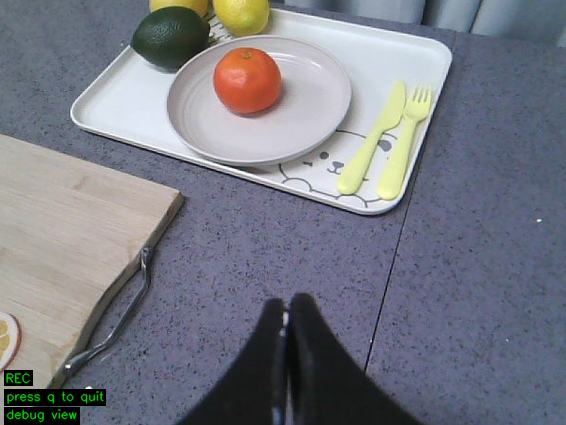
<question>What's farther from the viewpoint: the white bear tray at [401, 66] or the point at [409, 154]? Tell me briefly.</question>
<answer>That would be the white bear tray at [401, 66].</answer>
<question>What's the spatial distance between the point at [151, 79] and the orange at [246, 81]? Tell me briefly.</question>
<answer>roughly 15.6 cm</answer>
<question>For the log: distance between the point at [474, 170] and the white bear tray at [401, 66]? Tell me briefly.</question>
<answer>Approximately 16.3 cm.</answer>
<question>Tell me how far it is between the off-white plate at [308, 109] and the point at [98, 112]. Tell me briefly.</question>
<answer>23.9 cm</answer>
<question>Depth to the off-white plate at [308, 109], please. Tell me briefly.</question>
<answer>50.6 cm or so.</answer>
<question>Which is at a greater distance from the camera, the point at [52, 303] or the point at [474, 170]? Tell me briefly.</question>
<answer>I'd go with the point at [474, 170].</answer>
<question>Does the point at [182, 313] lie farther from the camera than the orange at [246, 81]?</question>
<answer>no</answer>
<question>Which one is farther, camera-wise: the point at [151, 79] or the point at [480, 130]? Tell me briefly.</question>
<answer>The point at [151, 79] is deeper.</answer>
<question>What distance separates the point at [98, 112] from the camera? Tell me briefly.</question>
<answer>Approximately 52.8 cm.</answer>
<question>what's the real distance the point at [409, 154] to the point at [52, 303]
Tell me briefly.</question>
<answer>Around 34.2 cm.</answer>
